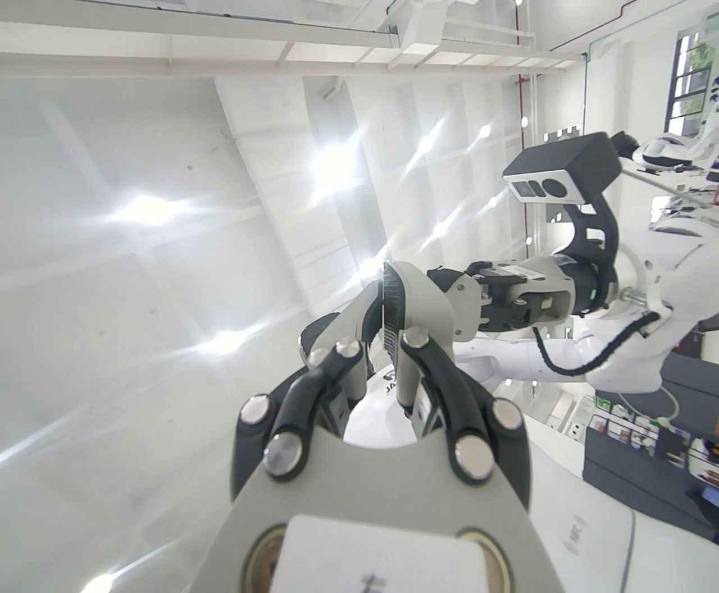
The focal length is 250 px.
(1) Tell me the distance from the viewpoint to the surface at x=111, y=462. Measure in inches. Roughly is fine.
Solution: About 100 in.
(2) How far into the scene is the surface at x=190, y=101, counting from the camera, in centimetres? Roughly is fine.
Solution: About 324 cm.
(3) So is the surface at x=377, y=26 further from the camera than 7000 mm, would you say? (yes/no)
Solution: No.
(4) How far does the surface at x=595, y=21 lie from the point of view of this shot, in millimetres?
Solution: About 4993 mm.
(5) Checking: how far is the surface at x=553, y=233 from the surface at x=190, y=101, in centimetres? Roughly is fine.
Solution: About 826 cm.
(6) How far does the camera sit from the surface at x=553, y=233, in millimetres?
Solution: About 6981 mm.
